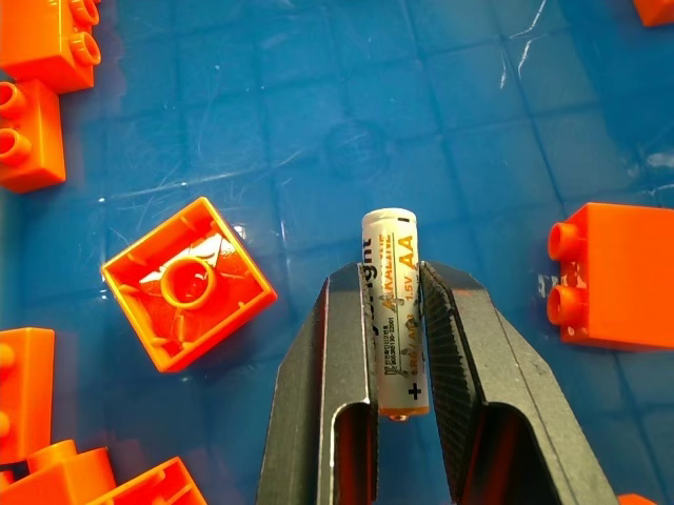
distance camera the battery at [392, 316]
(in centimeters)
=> 9.6 cm.
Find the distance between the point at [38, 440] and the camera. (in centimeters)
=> 11.0 cm.
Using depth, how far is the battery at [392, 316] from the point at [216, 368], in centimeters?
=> 5.6 cm.
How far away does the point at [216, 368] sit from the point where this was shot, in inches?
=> 4.7 in.
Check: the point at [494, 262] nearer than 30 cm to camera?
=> Yes.
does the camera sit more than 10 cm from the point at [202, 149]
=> Yes.
